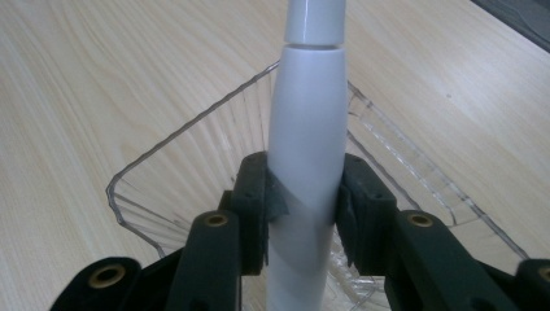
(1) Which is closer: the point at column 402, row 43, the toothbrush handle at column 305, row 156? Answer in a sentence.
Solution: Between the point at column 402, row 43 and the toothbrush handle at column 305, row 156, the one closer to the camera is the toothbrush handle at column 305, row 156.
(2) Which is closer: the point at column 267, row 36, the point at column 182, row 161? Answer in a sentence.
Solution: Between the point at column 267, row 36 and the point at column 182, row 161, the one closer to the camera is the point at column 182, row 161.
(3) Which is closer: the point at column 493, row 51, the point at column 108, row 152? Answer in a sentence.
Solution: Between the point at column 493, row 51 and the point at column 108, row 152, the one closer to the camera is the point at column 108, row 152.
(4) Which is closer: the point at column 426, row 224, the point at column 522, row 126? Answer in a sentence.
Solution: Between the point at column 426, row 224 and the point at column 522, row 126, the one closer to the camera is the point at column 426, row 224.
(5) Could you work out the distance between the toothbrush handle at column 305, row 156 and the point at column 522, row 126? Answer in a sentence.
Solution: The actual distance between the toothbrush handle at column 305, row 156 and the point at column 522, row 126 is close to 24.6 cm.
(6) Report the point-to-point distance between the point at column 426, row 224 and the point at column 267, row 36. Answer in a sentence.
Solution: Taking depth into account, the point at column 426, row 224 and the point at column 267, row 36 are 23.6 cm apart.
